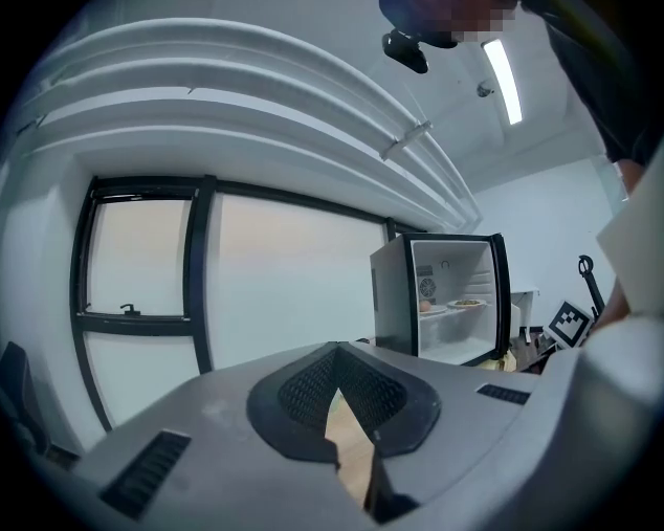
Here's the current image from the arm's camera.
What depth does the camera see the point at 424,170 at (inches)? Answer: 44.4 in
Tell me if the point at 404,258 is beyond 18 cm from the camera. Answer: yes
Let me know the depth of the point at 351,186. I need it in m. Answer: 1.086 m
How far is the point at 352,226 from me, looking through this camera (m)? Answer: 1.393 m
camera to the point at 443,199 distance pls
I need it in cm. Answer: 164.7 cm
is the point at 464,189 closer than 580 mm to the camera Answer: no
